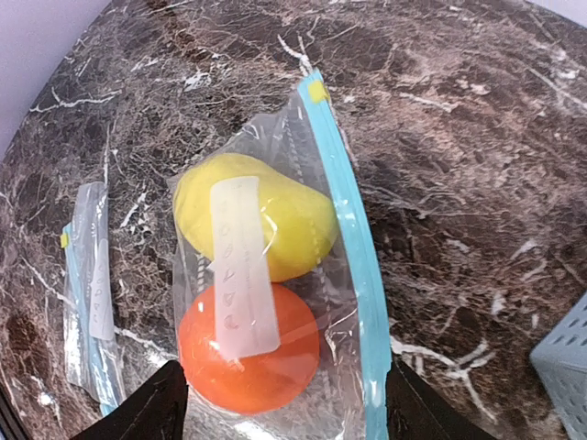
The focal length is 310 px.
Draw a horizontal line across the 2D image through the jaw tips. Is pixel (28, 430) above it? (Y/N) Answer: N
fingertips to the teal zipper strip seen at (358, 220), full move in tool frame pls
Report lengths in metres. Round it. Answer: 0.03 metres right, then 0.03 metres up, then 0.06 metres forward
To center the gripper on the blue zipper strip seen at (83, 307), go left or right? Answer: Left
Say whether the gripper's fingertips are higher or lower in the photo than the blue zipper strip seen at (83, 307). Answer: Lower
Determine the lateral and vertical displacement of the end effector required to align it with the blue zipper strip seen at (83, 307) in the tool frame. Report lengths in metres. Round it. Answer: 0.19 metres left, then 0.09 metres down
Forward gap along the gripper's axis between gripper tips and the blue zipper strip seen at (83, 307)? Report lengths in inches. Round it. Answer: 5 inches
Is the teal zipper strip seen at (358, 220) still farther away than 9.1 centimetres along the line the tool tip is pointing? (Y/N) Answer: N
